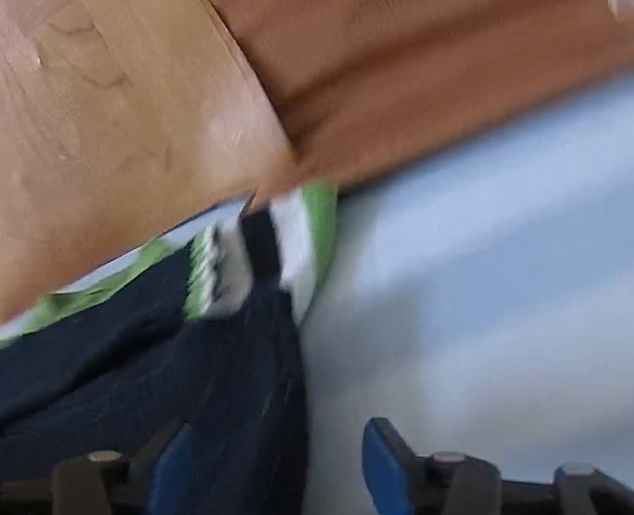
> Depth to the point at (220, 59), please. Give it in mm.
493
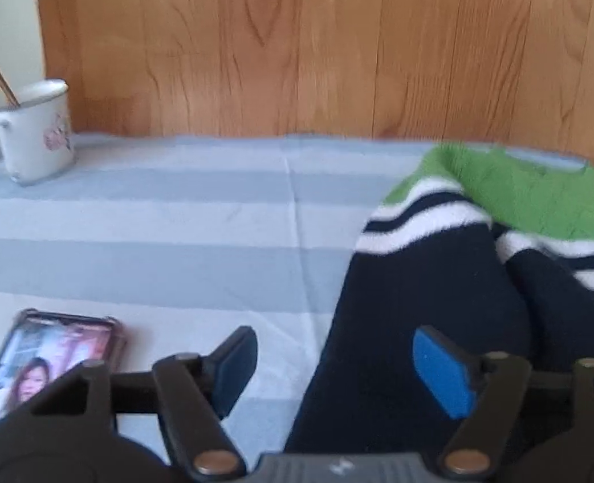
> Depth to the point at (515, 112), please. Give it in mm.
438
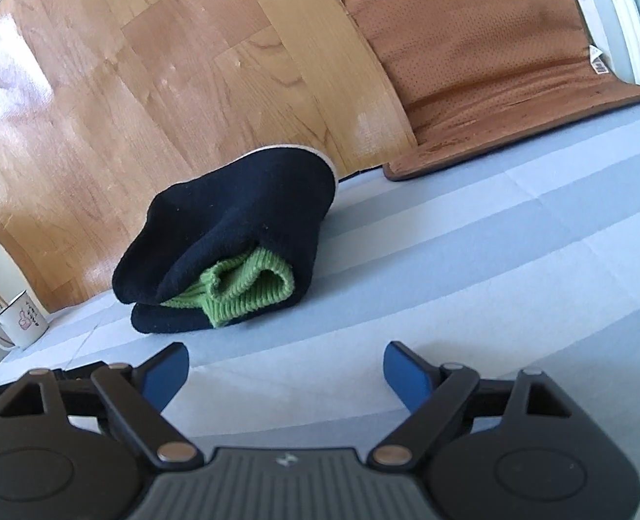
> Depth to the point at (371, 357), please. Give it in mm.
187
